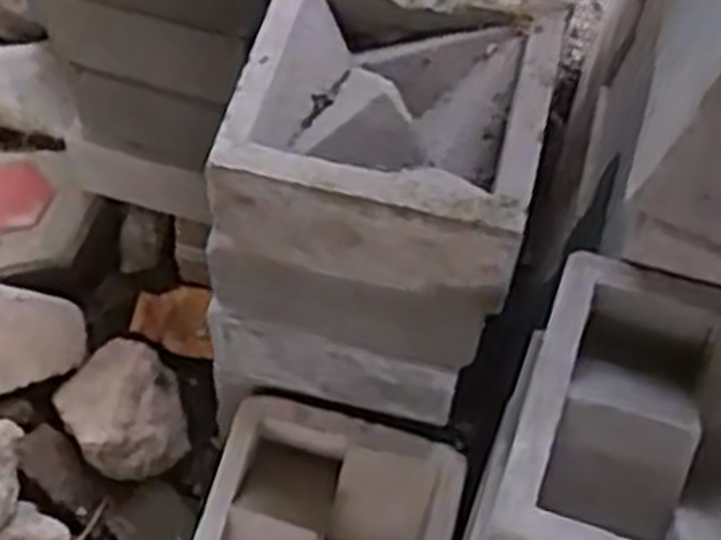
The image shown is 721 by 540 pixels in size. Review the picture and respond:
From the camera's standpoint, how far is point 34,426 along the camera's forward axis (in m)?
1.084

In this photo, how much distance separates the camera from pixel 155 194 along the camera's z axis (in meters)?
1.136

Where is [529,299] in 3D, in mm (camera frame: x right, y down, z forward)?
(192, 32, 1235)

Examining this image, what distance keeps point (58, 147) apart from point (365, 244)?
0.625 meters

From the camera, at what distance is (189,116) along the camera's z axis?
101.8cm

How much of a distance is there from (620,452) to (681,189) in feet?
0.523

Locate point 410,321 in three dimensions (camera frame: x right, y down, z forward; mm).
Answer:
(34, 36, 761)

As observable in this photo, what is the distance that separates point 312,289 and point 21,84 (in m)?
0.662

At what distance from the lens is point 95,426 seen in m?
1.032

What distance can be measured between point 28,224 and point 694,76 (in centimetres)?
76.9

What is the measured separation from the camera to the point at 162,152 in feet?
3.506

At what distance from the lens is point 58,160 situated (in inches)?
46.90

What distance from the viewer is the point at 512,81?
2.394ft

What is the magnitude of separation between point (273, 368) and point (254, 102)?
0.946 feet

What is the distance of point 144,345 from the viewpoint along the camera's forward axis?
3.562 feet

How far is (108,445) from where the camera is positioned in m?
1.025

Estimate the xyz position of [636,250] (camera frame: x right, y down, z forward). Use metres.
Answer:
(0.175, -0.013, 0.689)
